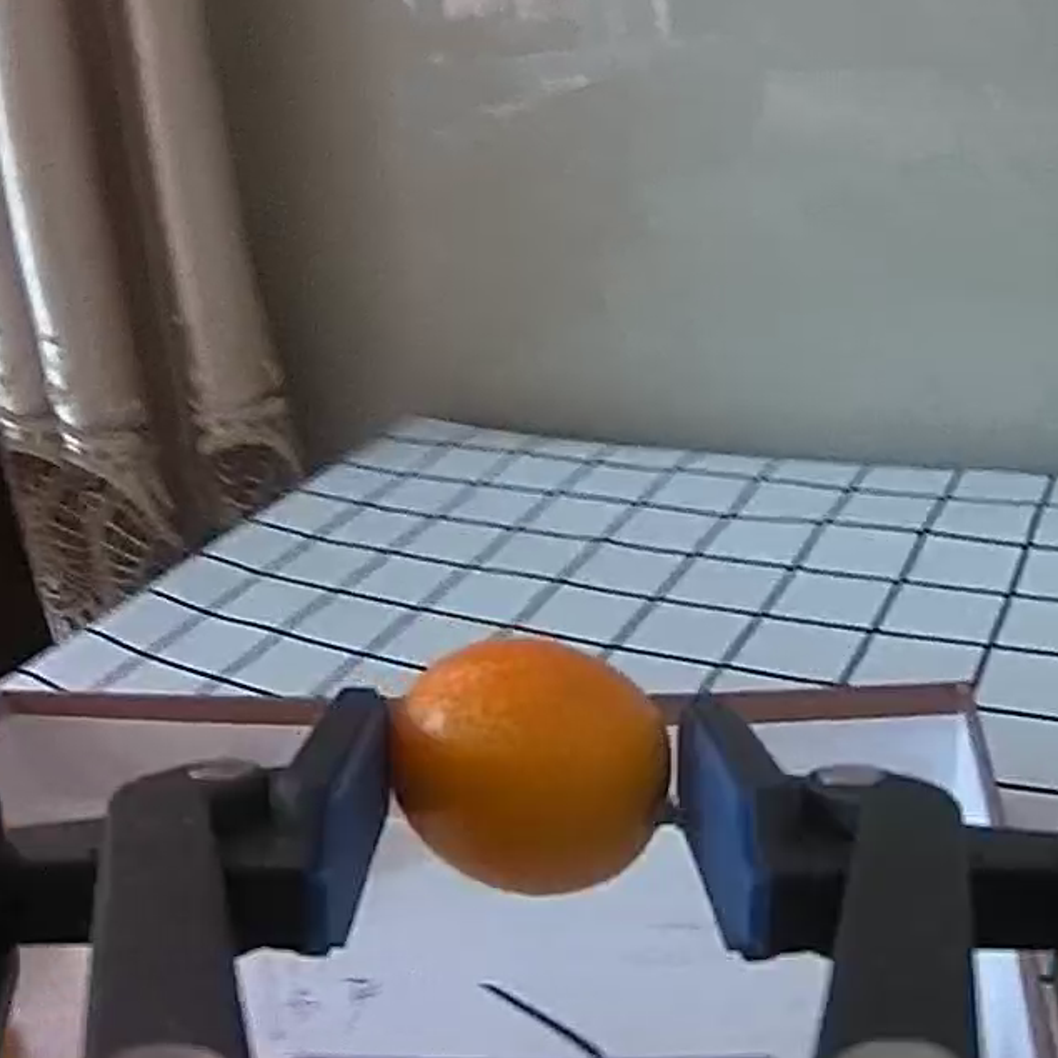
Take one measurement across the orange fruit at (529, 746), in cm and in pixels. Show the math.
True size ~ 2.9 cm
Edges: (529, 638), (529, 893)
Apparent size = 893 - 638 = 255 px
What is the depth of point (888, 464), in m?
0.612
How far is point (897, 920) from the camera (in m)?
0.073
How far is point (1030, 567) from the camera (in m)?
0.481
